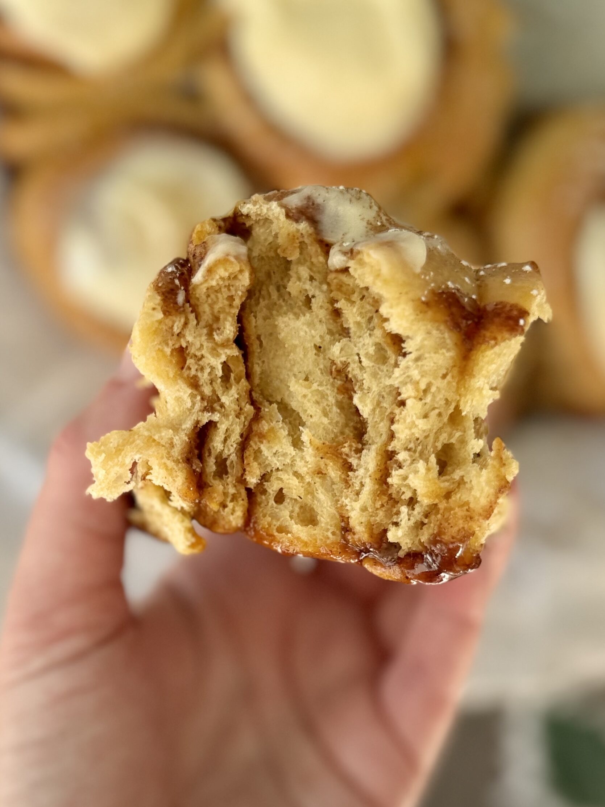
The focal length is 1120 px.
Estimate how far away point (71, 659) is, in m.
0.26
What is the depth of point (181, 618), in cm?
30.1
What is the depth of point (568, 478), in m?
0.39
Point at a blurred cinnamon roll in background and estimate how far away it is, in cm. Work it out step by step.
Pixel: (116, 222)
Opposite edges: (37, 285), (216, 146)
Size in pixels = √((216 − 37)² + (285 − 146)²) = 227 px
Actual size ≈ 7.5 cm
Depth = focal length × actual size / size in pixels = 1120 × 7.5 / 227 = 37.0 cm
